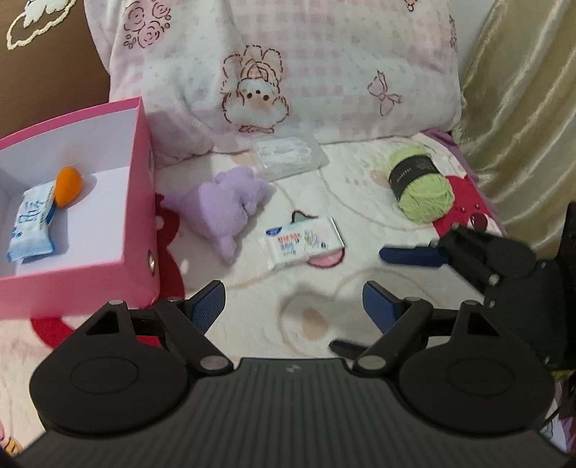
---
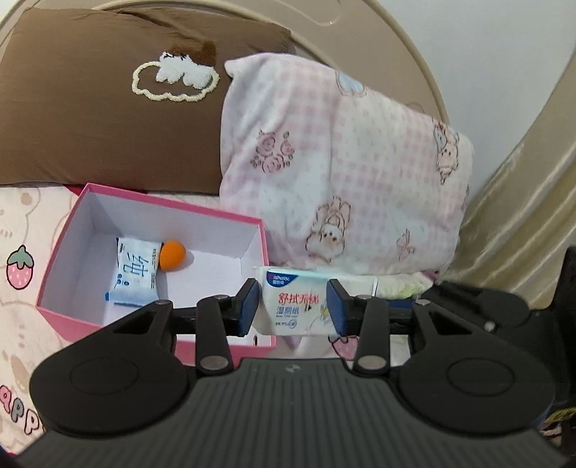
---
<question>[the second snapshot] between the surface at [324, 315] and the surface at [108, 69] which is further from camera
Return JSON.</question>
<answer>{"answer": "surface at [108, 69]"}</answer>
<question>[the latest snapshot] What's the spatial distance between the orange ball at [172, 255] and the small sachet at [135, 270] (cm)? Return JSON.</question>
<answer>{"answer_cm": 6.7}</answer>
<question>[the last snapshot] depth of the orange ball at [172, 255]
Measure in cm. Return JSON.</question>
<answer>{"answer_cm": 39.5}</answer>
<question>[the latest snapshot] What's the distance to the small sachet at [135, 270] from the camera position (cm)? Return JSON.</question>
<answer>{"answer_cm": 34.6}</answer>
